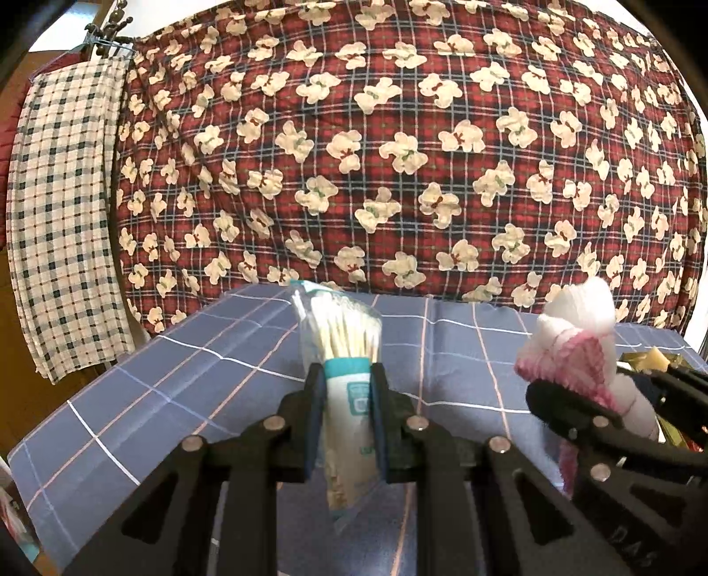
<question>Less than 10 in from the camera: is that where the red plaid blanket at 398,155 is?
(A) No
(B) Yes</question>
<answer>A</answer>
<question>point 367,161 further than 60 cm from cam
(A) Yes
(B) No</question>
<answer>B</answer>
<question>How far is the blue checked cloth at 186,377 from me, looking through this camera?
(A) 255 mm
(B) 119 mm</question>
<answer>A</answer>
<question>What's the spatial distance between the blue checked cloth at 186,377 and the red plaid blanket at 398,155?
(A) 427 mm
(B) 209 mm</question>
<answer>A</answer>
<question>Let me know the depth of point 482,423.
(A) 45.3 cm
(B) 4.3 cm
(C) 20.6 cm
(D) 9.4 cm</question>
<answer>C</answer>
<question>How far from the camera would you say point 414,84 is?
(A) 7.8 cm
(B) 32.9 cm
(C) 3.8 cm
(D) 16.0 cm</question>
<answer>B</answer>
